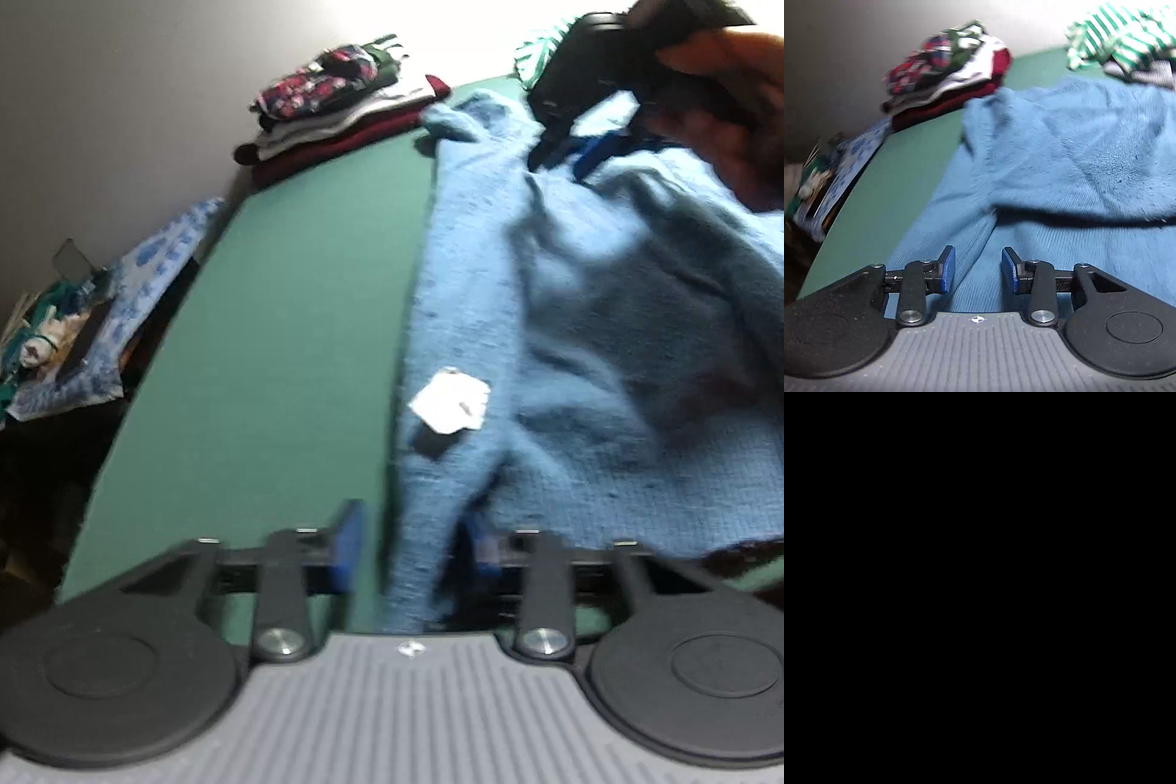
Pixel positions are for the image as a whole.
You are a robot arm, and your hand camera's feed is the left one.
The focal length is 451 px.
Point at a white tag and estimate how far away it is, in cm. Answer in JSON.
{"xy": [450, 402], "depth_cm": 18.2}
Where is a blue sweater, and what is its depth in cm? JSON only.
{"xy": [613, 338], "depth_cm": 20.8}
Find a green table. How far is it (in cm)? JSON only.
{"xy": [293, 338], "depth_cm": 29.9}
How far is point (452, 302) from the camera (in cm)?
23.1
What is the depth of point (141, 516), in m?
0.248
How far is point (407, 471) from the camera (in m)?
0.166
